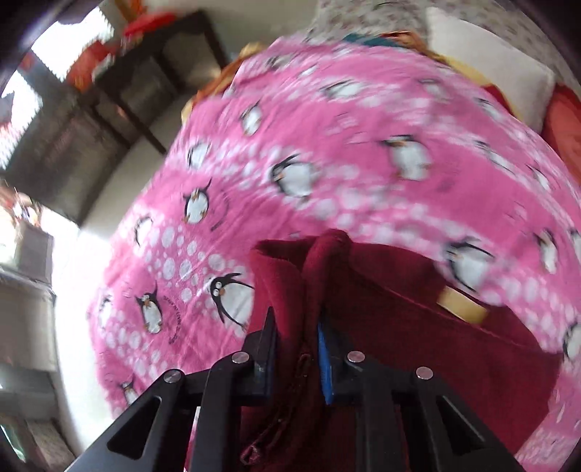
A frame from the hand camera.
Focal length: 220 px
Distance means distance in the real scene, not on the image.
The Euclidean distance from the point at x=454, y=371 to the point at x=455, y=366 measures 0.5 cm.
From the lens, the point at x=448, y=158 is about 15.0 cm away.
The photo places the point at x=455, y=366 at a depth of 13.0 cm.
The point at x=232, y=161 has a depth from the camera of 25.1 cm.
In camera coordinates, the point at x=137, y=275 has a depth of 24.3 cm.
